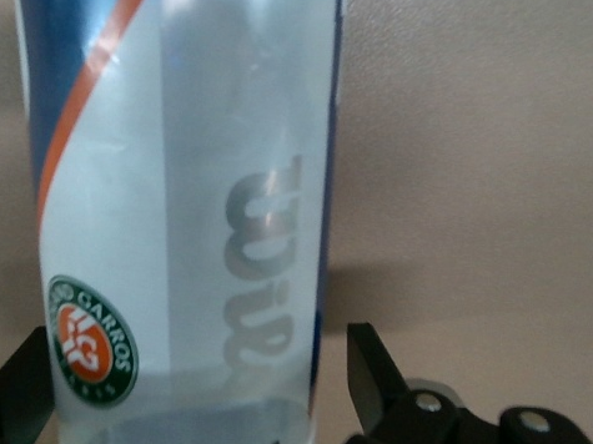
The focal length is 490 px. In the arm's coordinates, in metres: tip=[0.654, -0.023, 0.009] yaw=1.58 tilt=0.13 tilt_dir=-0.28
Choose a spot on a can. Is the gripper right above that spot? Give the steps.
Can: at (186, 144)
Spot straight below the gripper: (208, 316)
Error right in the picture ≈ 0.004 m
Error up in the picture ≈ 0.078 m
Picture right, in the arm's axes = (cos(yaw), sin(yaw)) = (cos(1.58), sin(1.58)) = (-0.009, 1.000)
Picture up, in the arm's axes = (-sin(yaw), cos(yaw)) = (-1.000, -0.009)
Move = error right · picture right + error up · picture up = 0.004 · (-0.009, 1.000) + 0.078 · (-1.000, -0.009) = (-0.078, 0.003) m
Goal = tip + move = (0.654, -0.023) + (-0.078, 0.003) = (0.576, -0.020) m
Distance to move = √((-0.078)² + 0.003²) = 0.078 m
Lined up (within 0.02 m)? 0.078 ≥ 0.02, so no
